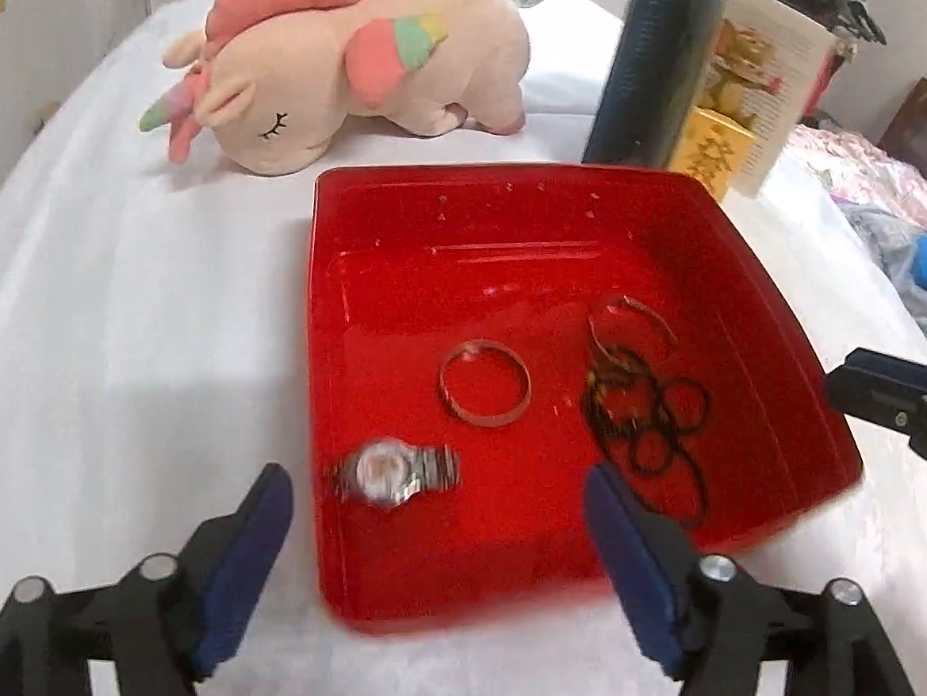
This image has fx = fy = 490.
Between the white bed at (79, 345) and the open book at (674, 66), the object deeper in the scene is the open book.
The breadth of the silver wristwatch at (395, 474) is about 30 millimetres.
In the real scene, the pink unicorn plush at (350, 66) and the silver wristwatch at (395, 474) are separated by 253 millimetres, point to point.
Taking its longest dimension, the silver wristwatch at (395, 474) measures about 53 millimetres.
The red tray at (515, 218) and the white bed at (79, 345) are 295 millimetres apart.
Comparing the red tray at (515, 218) with the silver wristwatch at (395, 474), the object at greater depth is the red tray.
